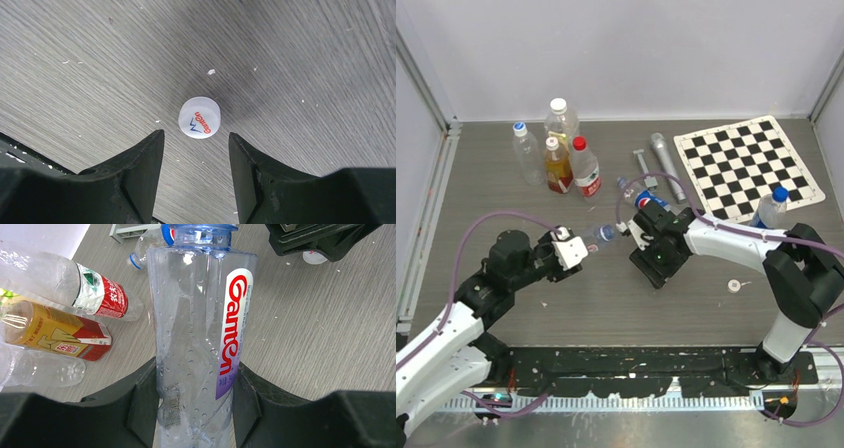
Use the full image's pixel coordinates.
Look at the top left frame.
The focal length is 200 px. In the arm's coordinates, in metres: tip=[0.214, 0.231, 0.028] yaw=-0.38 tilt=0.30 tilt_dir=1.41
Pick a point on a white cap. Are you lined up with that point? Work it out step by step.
White cap: pixel (199, 118)
Spot straight below the gripper: (194, 135)
Offset right in the picture ≈ 0.003 m
Offset up in the picture ≈ 0.016 m
Picture right, in the arm's axes = (cos(yaw), sin(yaw)) = (cos(-0.38), sin(-0.38)) = (0.929, -0.371)
Picture up, in the arm's axes = (-sin(yaw), cos(yaw)) = (0.371, 0.929)
Move = offset right · picture right + offset up · picture up = 0.003 · (0.929, -0.371) + 0.016 · (0.371, 0.929) = (0.009, 0.014) m
Goal = tip + move = (0.214, 0.231) + (0.009, 0.014) = (0.223, 0.245) m
Distance to move = √(0.009² + 0.014²) = 0.017 m
Lined up (within 0.02 m)? 0.017 < 0.02, so yes
